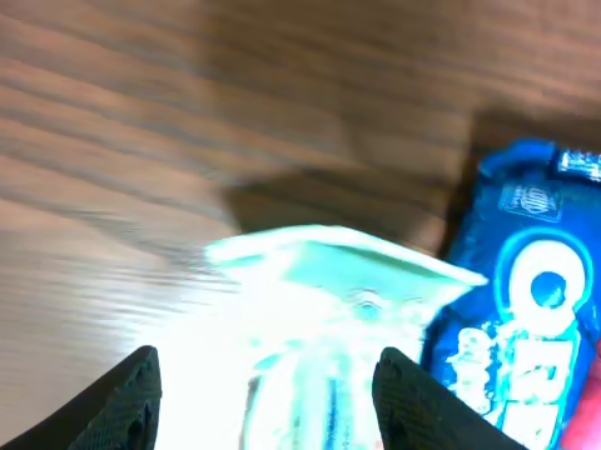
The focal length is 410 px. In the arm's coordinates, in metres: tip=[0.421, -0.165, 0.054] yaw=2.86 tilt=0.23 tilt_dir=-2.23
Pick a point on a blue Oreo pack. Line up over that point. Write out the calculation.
Blue Oreo pack: pixel (560, 223)
Going straight down, the gripper lands at: (250, 285)
Offset right in the image ≈ 0.092 m
Offset up in the image ≈ 0.028 m
Image right, in the arm's axes = (cos(yaw), sin(yaw)) = (cos(2.86), sin(2.86)) = (-0.961, 0.278)
Image up, in the arm's axes = (-sin(yaw), cos(yaw)) = (-0.278, -0.961)
Move = offset right * image right + offset up * image up = 0.092 * (-0.961, 0.278) + 0.028 * (-0.278, -0.961) = (-0.096, -0.001) m
Target = tip + move = (0.421, -0.165) + (-0.096, -0.001) = (0.325, -0.166) m
Distance to move = sqrt((-0.096)^2 + (-0.001)^2) = 0.096 m
Lined up to begin with (within 0.02 m)? 0.096 >= 0.02, so no
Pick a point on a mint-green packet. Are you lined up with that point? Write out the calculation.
Mint-green packet: pixel (346, 294)
Going straight down, the gripper lands at: (250, 285)
Offset right in the image ≈ 0.032 m
Offset up in the image ≈ 0.000 m
Image right, in the arm's axes = (cos(yaw), sin(yaw)) = (cos(2.86), sin(2.86)) = (-0.961, 0.278)
Image up, in the arm's axes = (-sin(yaw), cos(yaw)) = (-0.278, -0.961)
Move = offset right * image right + offset up * image up = 0.032 * (-0.961, 0.278) + 0.000 * (-0.278, -0.961) = (-0.031, 0.009) m
Target = tip + move = (0.421, -0.165) + (-0.031, 0.009) = (0.390, -0.156) m
Distance to move = sqrt((-0.031)^2 + 0.009^2) = 0.032 m
Lined up (within 0.02 m)? 0.032 >= 0.02, so no
